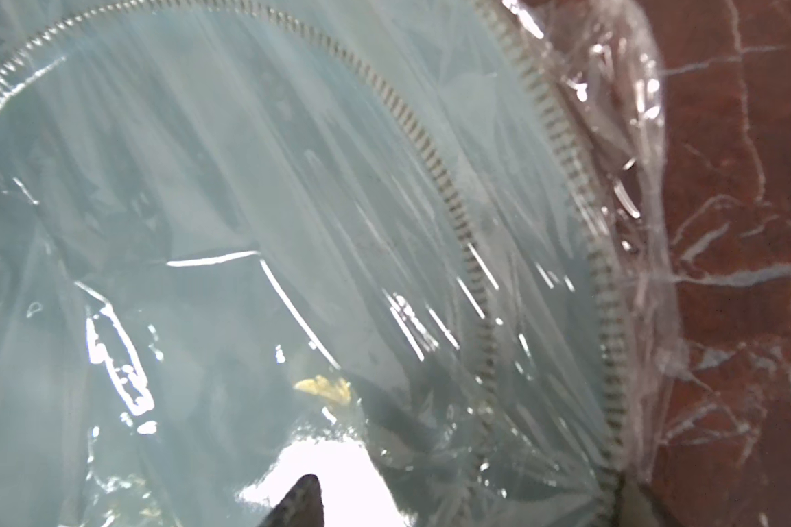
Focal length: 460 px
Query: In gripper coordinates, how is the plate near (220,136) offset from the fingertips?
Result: Left 6.2 centimetres, up 5.5 centimetres, forward 5.1 centimetres
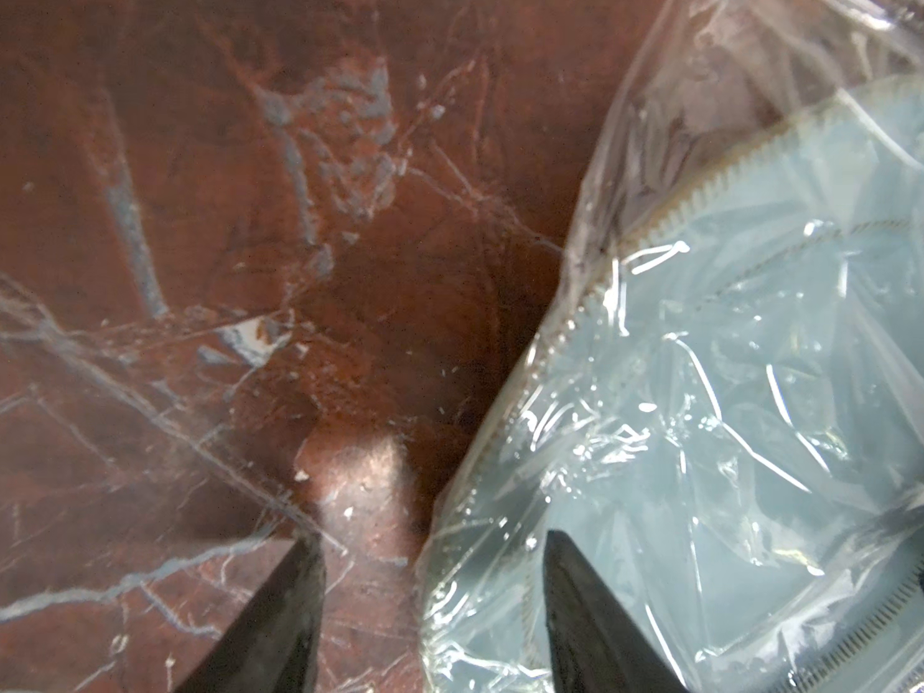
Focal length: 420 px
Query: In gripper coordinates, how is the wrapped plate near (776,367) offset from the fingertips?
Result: Right 8.8 centimetres, up 2.9 centimetres, forward 2.8 centimetres
